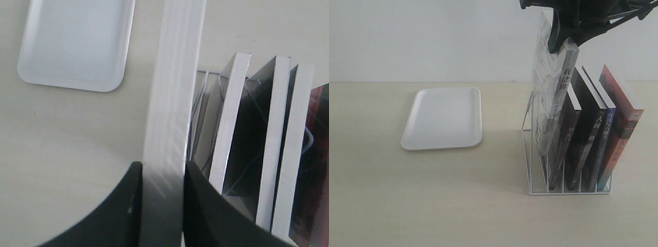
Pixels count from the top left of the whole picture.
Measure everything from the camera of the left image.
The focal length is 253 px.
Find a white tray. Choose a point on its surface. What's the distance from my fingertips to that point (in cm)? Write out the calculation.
Where the fingertips would meet: at (162, 180), depth ≈ 12.0 cm
White tray: at (78, 42), depth ≈ 45.9 cm
Ahead = object depth − fingertip depth = 45.9 − 12.0 = 33.9 cm
Right of the fingertips ≈ -15.4 cm
Down from the fingertips ≈ -16.0 cm
Distance = √(ahead² + right² + down²) = √(33.9² + (-15.4)² + (-16.0)²) = 40.5 cm
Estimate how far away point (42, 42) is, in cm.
46.9
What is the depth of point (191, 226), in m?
0.069
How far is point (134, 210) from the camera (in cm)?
7.9
